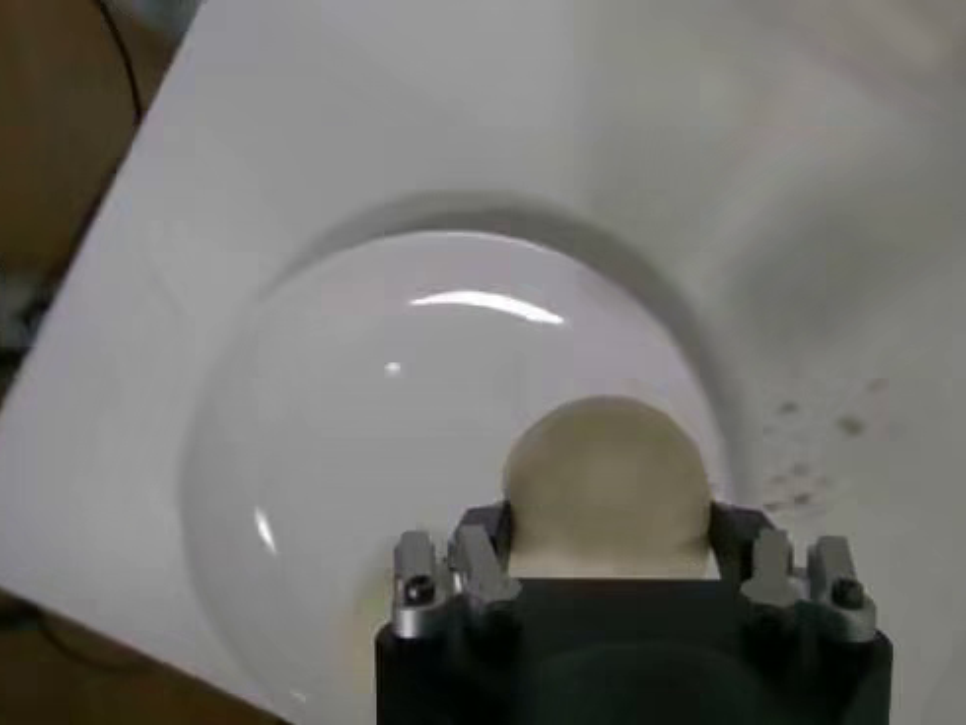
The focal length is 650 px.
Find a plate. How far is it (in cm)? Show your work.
Location: (340, 396)
Opposite edges: (201, 588), (633, 302)
Size in pixels = √((633 - 201)² + (588 - 302)²) = 518 px
Real size ≈ 30.6 cm
Depth = focal length · real size / size in pixels = 650 · 30.6 / 518 = 38.4 cm
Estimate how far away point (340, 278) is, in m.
0.355
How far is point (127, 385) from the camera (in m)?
0.377
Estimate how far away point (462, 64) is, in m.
0.361
